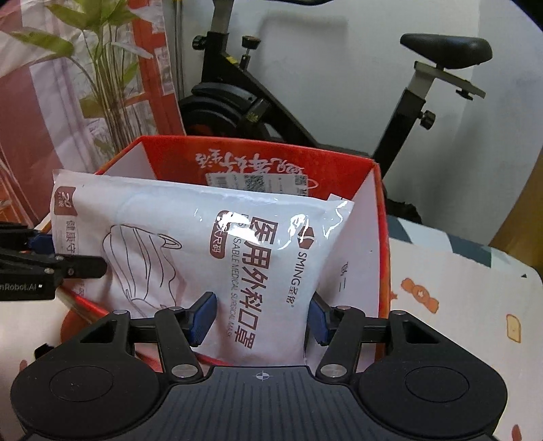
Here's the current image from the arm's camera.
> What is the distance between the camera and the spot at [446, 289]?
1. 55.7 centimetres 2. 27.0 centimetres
2
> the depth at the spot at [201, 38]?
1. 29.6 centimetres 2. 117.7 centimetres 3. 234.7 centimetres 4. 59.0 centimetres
4
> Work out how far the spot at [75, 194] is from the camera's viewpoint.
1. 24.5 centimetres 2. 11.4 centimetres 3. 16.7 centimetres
3
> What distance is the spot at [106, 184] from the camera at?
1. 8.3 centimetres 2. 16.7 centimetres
2
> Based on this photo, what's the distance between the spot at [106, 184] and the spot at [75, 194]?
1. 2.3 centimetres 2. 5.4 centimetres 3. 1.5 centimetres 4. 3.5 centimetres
4
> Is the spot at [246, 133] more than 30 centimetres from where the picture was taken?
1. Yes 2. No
1
